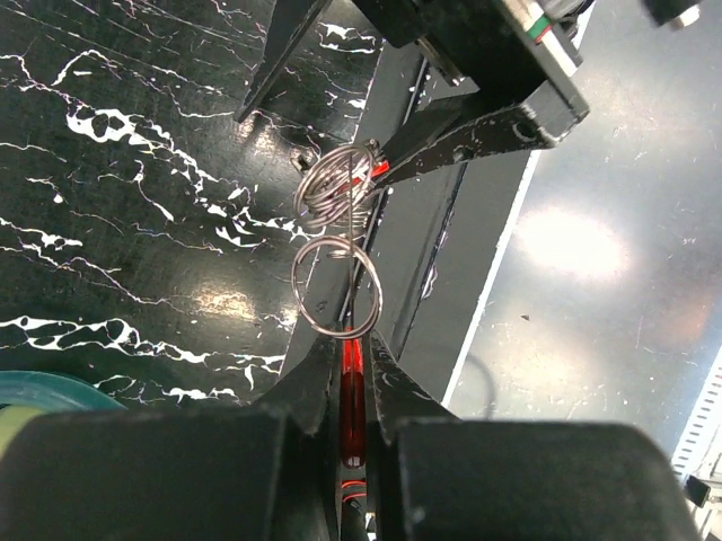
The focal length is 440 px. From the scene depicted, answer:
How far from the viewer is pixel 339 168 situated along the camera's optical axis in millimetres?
157

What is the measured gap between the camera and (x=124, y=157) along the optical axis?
32.3 centimetres

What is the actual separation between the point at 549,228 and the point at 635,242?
11.0cm

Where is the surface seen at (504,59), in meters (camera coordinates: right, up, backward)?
(0.049, 0.074, -0.151)

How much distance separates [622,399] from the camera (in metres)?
0.502

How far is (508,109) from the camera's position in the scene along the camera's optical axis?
5.95 inches

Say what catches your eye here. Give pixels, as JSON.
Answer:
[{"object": "flat red tag", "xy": [352, 395]}, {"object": "thin metal keyring", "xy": [336, 289]}]

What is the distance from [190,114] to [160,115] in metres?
0.021

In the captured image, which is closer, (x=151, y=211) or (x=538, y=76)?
(x=538, y=76)

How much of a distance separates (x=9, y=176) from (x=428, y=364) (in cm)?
36.7

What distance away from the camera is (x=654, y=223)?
1.513 ft

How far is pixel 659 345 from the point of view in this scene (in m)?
0.500

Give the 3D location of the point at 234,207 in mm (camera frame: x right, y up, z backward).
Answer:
(-103, 53, -351)

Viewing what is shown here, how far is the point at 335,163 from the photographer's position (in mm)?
156

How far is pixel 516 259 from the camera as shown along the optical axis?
16.76 inches

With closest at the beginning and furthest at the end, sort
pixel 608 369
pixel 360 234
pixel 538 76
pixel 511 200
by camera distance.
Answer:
pixel 538 76, pixel 360 234, pixel 511 200, pixel 608 369

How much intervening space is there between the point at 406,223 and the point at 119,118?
23.8 centimetres

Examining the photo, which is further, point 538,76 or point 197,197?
point 197,197
